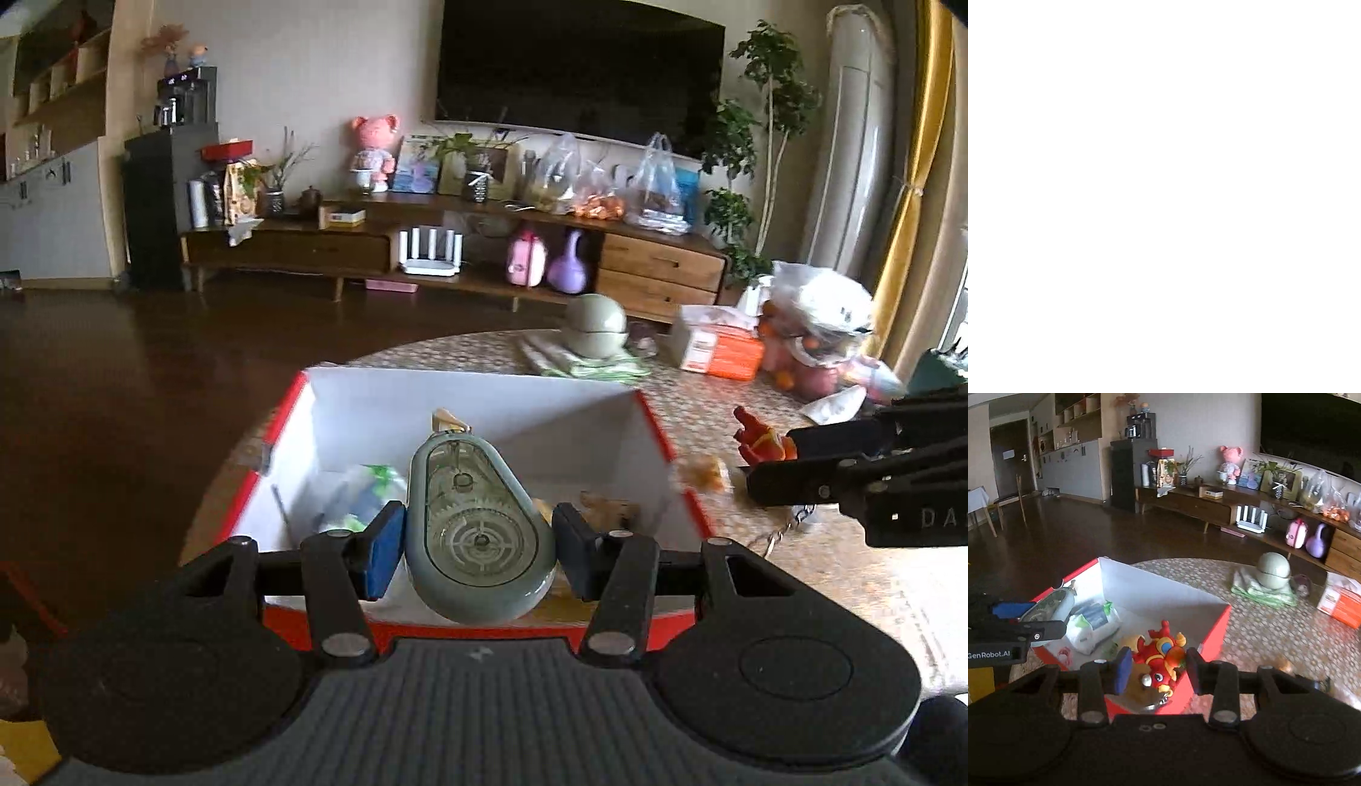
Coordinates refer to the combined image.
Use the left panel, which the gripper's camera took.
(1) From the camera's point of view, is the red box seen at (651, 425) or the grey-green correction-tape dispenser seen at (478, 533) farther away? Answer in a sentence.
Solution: That's the red box.
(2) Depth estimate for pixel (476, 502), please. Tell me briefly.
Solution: Roughly 15cm.
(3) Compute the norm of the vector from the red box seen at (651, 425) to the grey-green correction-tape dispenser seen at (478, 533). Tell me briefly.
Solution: 23cm
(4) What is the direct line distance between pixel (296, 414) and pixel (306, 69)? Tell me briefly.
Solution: Approximately 222cm.
